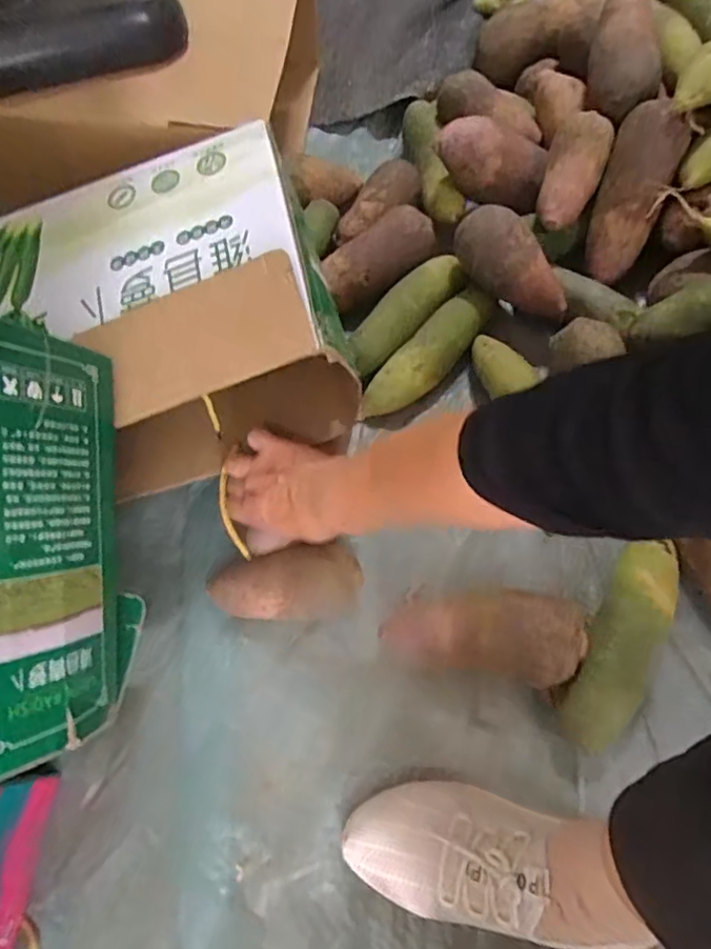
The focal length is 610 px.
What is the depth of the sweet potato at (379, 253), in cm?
67.9
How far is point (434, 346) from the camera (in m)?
0.630
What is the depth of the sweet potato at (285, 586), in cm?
56.0
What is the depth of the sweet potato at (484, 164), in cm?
70.8
